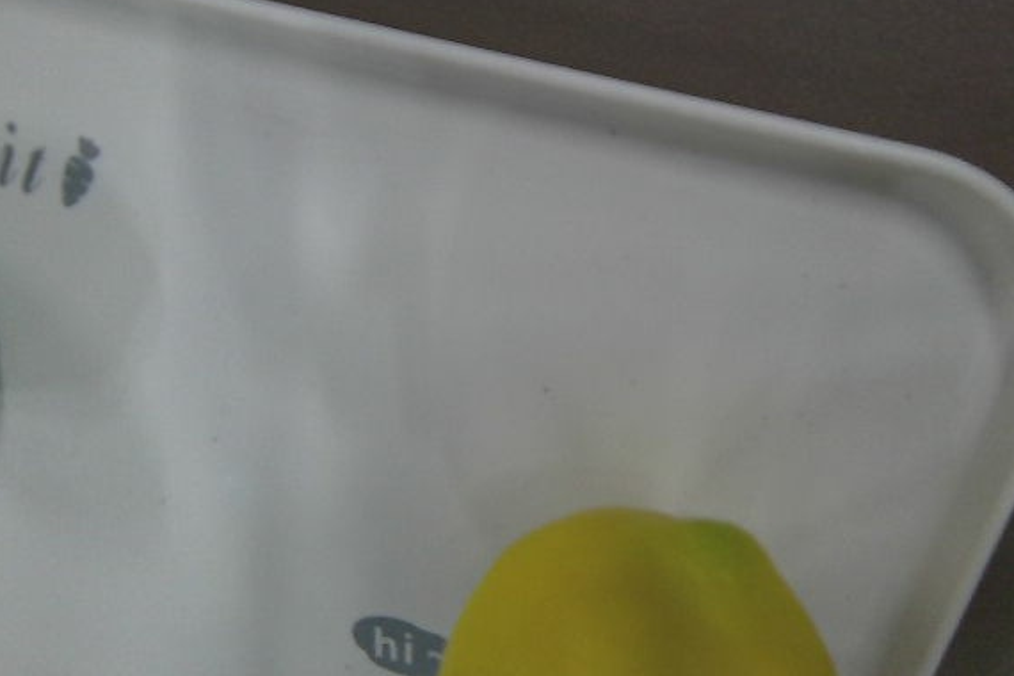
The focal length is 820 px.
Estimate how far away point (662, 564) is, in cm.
13.8
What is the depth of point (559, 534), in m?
0.150
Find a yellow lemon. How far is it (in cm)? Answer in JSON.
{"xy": [623, 612], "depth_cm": 13.0}
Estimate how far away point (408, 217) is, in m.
0.164
